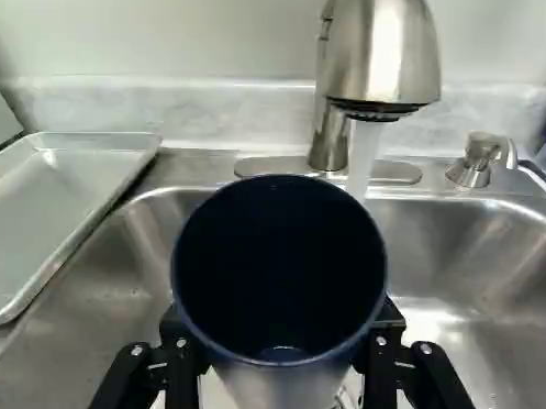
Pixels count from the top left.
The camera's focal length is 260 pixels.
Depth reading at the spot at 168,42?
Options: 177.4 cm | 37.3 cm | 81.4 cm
37.3 cm

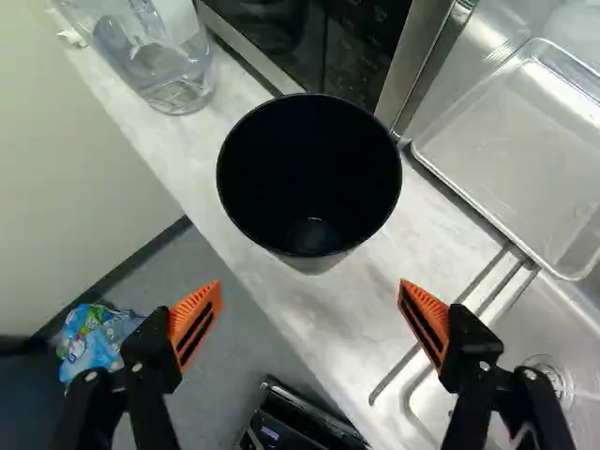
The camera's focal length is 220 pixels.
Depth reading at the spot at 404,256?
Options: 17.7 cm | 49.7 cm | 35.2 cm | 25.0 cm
25.0 cm

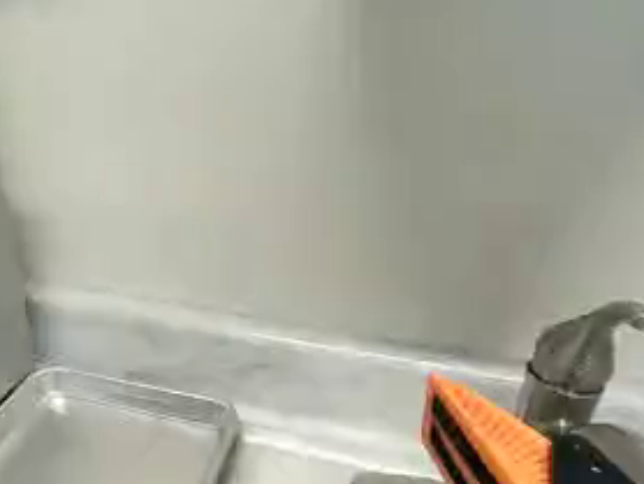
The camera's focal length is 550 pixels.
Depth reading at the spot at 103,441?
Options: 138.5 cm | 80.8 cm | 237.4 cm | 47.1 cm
47.1 cm

